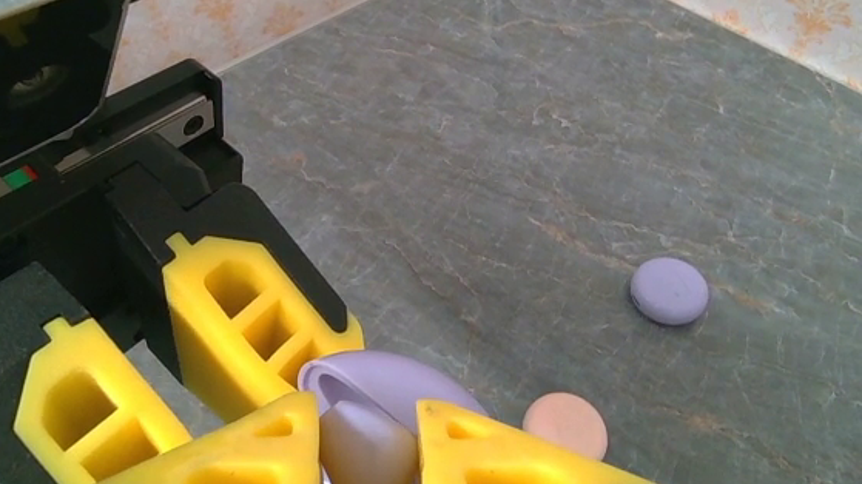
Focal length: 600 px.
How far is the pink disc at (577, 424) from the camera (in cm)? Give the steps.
Real size ≈ 4.7 cm
Edge pixels: (530, 405), (607, 437)
Size in pixels = √((607 - 530)² + (437 - 405)²) = 83 px
Depth = focal length · real size / size in pixels = 600 · 4.7 / 83 = 34.0 cm
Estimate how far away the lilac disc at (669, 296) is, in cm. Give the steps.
Real size ≈ 4.8 cm
Edge pixels: (669, 258), (669, 326)
Size in pixels = 326 - 258 = 68 px
Depth = focal length · real size / size in pixels = 600 · 4.8 / 68 = 42.4 cm
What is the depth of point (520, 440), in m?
0.08
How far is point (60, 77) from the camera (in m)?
0.08
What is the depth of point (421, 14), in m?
0.69
